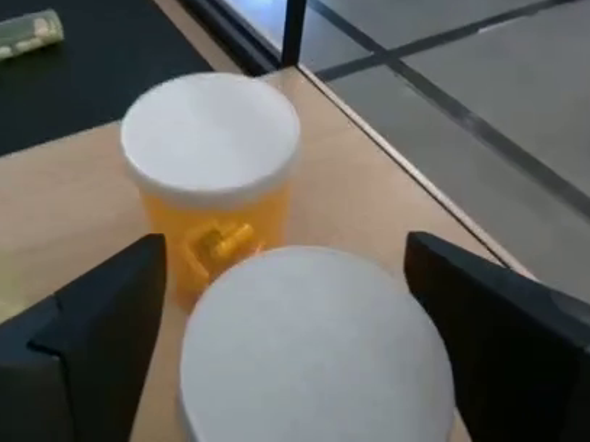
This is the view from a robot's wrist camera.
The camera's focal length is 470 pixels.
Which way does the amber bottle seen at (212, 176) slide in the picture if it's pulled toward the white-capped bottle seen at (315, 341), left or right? Right
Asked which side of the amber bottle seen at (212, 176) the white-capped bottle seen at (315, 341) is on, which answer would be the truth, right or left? Right
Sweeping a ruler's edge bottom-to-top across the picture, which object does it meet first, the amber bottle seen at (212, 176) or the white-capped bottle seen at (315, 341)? The white-capped bottle
